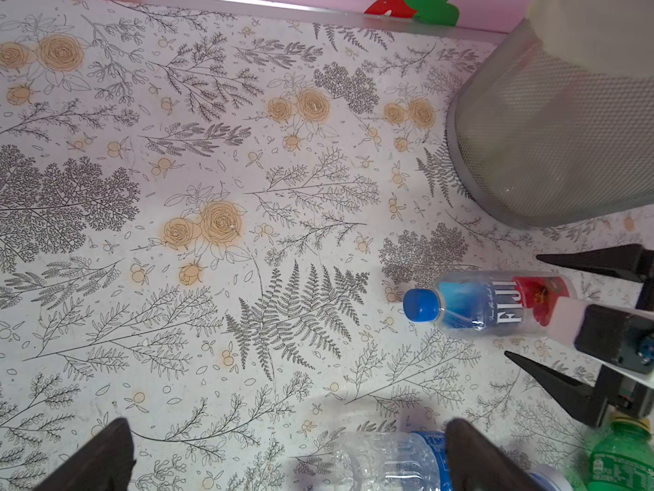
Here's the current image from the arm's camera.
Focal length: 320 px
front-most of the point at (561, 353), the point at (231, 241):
point at (231, 241)
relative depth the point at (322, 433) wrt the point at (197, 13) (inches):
-2.0
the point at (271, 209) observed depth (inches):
13.0
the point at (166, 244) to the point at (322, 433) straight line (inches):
8.7
